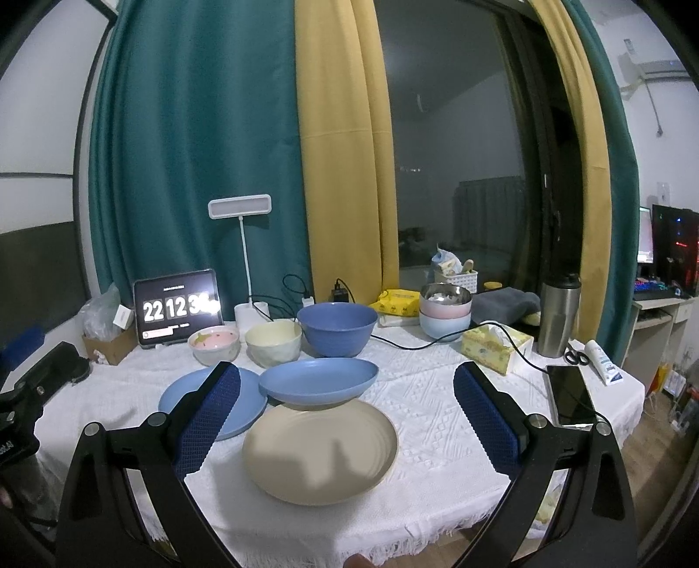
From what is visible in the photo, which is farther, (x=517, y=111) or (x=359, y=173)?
(x=517, y=111)

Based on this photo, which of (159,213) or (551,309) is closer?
(551,309)

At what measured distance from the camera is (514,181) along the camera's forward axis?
3.724 ft

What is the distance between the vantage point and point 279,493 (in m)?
0.220

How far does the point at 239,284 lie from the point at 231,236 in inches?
5.26

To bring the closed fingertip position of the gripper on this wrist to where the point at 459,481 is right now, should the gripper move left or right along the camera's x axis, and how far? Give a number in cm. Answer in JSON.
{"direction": "right", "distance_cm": 12.9}

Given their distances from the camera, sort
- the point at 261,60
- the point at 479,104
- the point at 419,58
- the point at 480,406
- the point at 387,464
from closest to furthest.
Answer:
the point at 480,406 → the point at 387,464 → the point at 261,60 → the point at 419,58 → the point at 479,104

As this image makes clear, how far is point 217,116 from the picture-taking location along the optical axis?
55.5 cm

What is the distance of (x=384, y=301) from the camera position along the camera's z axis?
2.230 ft

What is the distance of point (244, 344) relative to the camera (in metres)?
0.606

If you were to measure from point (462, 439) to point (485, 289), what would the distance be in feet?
1.643

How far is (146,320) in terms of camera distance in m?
0.553

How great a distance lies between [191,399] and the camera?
0.247ft

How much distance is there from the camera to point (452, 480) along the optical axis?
0.231 meters

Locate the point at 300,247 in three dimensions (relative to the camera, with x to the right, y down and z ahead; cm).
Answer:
(-12.5, -10.2, 72.3)

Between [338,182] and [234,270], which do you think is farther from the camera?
[234,270]

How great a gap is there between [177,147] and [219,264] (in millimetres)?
370

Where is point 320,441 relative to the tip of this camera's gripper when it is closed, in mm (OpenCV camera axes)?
(-36, 171, 186)

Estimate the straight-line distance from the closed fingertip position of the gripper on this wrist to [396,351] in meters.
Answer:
0.437

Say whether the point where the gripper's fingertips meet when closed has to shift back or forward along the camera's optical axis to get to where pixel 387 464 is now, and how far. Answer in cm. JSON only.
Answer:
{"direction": "forward", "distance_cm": 13.4}

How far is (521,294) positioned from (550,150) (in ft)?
2.549

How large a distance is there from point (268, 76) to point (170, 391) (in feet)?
2.565

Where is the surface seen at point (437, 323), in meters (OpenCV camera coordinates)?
(0.187, 0.079, 0.525)

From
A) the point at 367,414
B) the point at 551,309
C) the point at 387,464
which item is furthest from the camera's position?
the point at 551,309

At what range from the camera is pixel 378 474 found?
25.0 centimetres

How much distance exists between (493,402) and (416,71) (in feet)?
4.364

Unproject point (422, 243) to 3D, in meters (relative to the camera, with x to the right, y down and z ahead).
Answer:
(0.301, -0.163, 1.031)
